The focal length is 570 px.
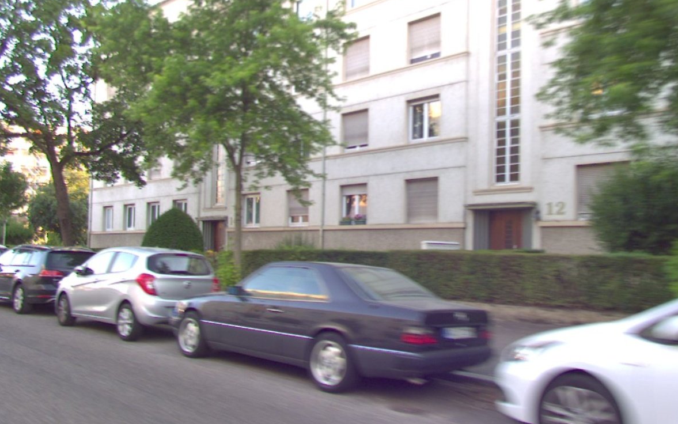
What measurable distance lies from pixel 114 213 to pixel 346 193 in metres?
21.7

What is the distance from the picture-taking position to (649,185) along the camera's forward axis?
10943 mm

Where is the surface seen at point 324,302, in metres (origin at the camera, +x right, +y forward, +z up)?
(-0.15, 6.17, -0.94)

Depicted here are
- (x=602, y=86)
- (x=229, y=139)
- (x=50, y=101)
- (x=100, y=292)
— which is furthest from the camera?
(x=50, y=101)

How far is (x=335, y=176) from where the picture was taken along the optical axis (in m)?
24.9

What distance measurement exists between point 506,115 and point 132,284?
47.7 ft

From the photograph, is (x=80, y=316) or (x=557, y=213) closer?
(x=80, y=316)

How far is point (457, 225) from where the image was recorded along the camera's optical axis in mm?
20186

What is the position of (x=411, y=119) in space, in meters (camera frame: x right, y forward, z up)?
(2.87, 22.43, 3.50)

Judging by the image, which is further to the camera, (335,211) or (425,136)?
(335,211)

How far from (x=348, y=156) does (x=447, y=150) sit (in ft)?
16.6

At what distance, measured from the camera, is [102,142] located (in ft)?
87.2

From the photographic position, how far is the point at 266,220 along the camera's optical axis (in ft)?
92.4

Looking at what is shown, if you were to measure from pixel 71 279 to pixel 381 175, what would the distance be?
14.0 meters

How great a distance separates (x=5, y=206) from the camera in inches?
1220

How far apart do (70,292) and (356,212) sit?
14.7 m

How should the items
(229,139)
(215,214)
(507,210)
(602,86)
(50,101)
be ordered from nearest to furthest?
(602,86) < (229,139) < (507,210) < (50,101) < (215,214)

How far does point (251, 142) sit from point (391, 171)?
715 cm

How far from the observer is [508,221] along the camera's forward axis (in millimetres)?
19507

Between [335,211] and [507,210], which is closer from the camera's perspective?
[507,210]

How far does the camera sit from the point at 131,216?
39695 millimetres

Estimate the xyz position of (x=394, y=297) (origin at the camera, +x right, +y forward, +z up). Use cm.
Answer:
(59, 605, -89)

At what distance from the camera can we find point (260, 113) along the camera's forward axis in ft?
55.2
